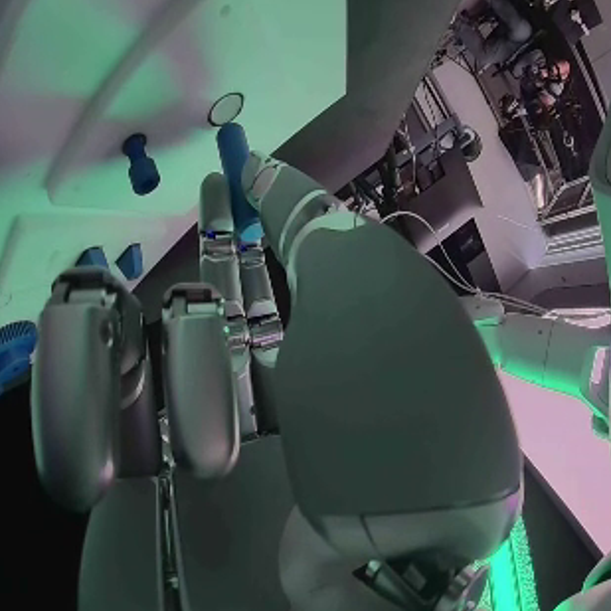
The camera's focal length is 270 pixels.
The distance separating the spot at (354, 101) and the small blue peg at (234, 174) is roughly 17.9 centimeters.
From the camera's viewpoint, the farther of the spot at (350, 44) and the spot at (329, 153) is the spot at (329, 153).
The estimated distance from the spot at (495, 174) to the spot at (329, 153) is 304.7 centimeters.
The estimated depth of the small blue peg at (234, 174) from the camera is 12.3 centimeters.
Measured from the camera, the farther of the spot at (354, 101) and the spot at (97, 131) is the spot at (354, 101).
